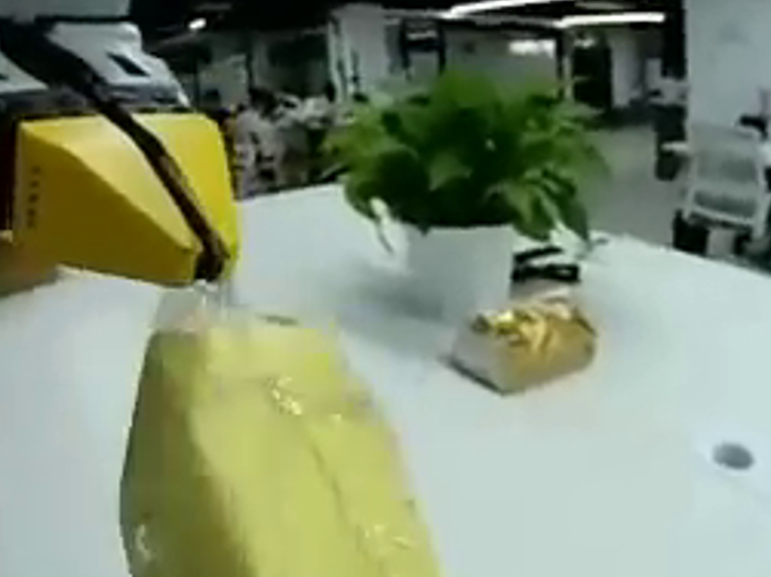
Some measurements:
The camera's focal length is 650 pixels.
If a depth image from this camera shows near things brighter, would the potted plant appear brighter than the yellow silicone block seen at (284, 569)? -> No.
Compared with the potted plant, does the small gold foil packet seen at (523, 345) have more room between it and the photo's bottom edge? -> No.
If the picture were reflected across its vertical centre line, is the yellow silicone block seen at (284, 569) then to the left or right of the small gold foil packet seen at (523, 345)? -> Right.
If the yellow silicone block seen at (284, 569) were nudged slightly leftward in the image, would it get farther sideways from the small gold foil packet seen at (523, 345)? -> Yes.
After exchanging the positions of the potted plant and the yellow silicone block seen at (284, 569), would the camera see the yellow silicone block seen at (284, 569) as the more distant of the two? -> Yes.
